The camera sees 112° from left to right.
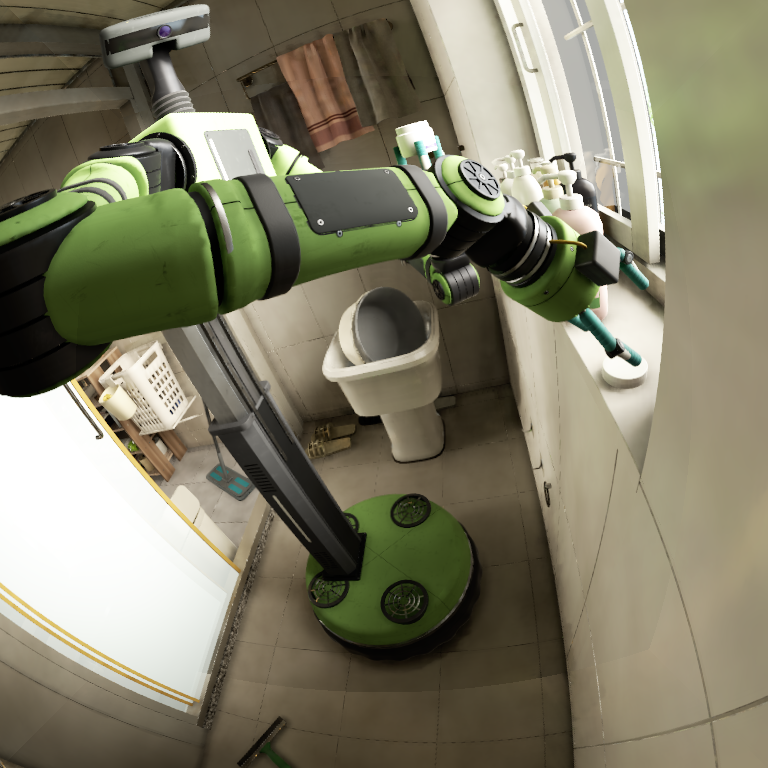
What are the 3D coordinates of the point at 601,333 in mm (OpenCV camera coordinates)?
(190, -44, 305)

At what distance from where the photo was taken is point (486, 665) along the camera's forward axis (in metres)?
0.931

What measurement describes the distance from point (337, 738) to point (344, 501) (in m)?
1.000

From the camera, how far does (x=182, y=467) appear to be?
7.475ft

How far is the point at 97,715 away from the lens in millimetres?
572

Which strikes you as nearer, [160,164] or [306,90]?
[160,164]

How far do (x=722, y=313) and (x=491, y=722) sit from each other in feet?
3.853

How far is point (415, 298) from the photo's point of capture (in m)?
1.747

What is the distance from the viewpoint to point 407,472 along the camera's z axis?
1.700m

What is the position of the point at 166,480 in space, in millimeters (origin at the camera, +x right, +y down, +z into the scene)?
(-1384, 614, 2184)

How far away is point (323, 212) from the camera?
0.181 m

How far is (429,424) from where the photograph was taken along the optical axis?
1656 mm

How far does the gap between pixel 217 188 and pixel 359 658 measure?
1.341 meters

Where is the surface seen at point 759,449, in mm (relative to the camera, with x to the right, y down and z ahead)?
(174, 30, 121)

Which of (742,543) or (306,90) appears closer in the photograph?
(742,543)

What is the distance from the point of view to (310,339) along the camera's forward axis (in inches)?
75.85

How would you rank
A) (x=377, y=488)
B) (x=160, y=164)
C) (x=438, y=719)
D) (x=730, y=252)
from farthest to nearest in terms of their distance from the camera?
(x=377, y=488) > (x=438, y=719) > (x=160, y=164) > (x=730, y=252)

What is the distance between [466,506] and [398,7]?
6.477 feet

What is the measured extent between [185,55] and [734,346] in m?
1.992

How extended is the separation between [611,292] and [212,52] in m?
1.747

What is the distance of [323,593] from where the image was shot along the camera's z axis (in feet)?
3.466

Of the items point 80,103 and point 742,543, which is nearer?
point 742,543

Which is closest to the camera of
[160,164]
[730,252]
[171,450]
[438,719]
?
[730,252]
